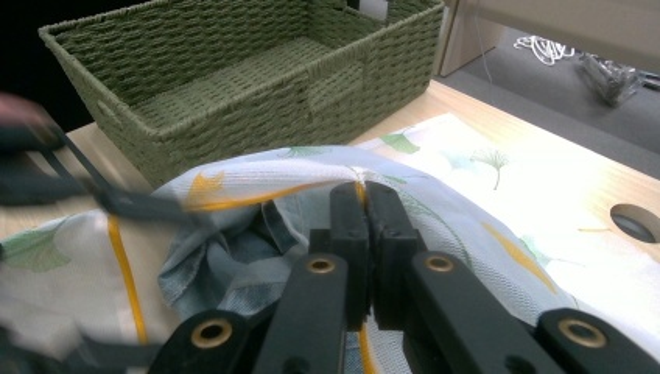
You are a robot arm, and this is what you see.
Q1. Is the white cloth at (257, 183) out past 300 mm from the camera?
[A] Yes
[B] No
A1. [B]

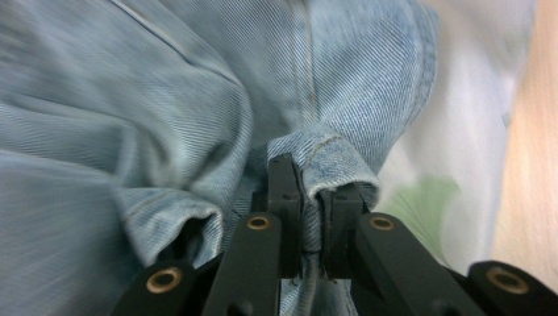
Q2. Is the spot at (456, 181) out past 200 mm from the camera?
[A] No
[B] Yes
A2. [A]

